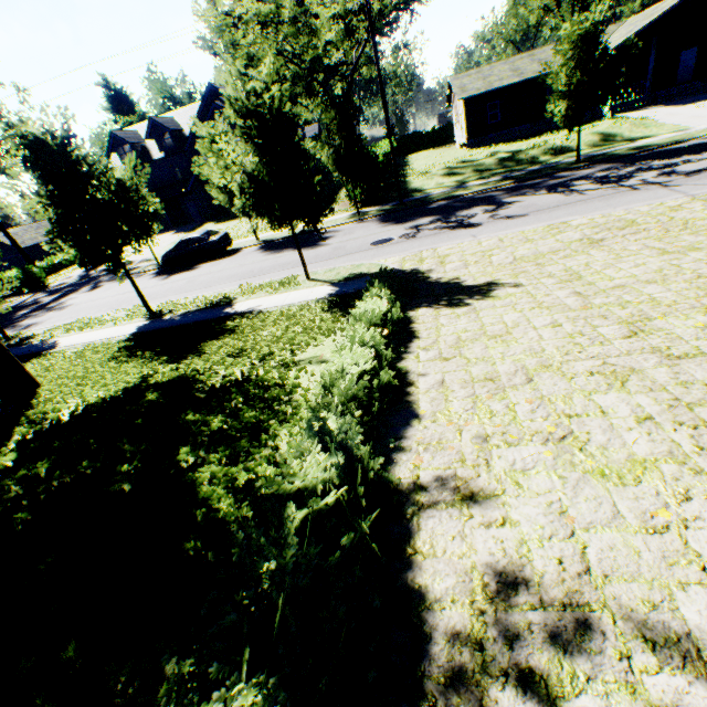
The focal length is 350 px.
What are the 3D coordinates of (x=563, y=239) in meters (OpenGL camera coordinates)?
(6.00, 3.26, -10.09)

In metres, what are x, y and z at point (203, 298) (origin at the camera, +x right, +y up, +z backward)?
(-6.04, 2.21, -14.27)

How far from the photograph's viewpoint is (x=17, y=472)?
5.10 m

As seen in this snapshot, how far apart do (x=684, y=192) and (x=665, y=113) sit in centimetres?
2015

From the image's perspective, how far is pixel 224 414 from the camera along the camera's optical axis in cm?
506

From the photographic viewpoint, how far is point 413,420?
443 cm

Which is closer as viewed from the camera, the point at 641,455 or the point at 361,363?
the point at 641,455

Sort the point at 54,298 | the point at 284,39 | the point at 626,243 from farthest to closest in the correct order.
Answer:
the point at 54,298 > the point at 284,39 > the point at 626,243

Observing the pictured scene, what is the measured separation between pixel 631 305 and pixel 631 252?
3.37 metres

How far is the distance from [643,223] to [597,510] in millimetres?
10202

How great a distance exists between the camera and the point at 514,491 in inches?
125

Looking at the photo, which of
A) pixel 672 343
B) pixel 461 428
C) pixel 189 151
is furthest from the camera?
pixel 189 151

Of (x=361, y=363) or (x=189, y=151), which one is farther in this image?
(x=189, y=151)

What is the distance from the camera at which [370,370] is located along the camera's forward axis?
522cm

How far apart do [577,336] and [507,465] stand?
300 cm

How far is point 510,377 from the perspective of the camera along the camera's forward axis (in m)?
4.78

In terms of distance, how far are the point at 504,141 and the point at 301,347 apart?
36.4 metres

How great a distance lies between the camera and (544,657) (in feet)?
6.85

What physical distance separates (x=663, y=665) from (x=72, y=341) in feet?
57.1

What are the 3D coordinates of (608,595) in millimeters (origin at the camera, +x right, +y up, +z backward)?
(1649, -1570, -2289)

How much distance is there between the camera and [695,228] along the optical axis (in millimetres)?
8648

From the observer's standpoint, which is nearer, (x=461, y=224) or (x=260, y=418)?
(x=260, y=418)

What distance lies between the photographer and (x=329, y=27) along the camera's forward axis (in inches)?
792
